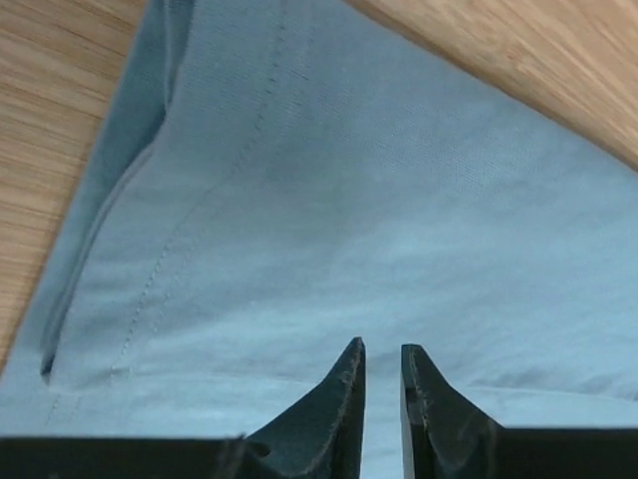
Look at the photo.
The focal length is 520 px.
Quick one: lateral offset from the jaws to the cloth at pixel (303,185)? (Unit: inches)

0.8 in left

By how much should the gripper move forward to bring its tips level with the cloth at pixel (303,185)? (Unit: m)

0.027 m

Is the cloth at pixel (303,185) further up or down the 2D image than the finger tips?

up

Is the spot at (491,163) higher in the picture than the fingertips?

yes

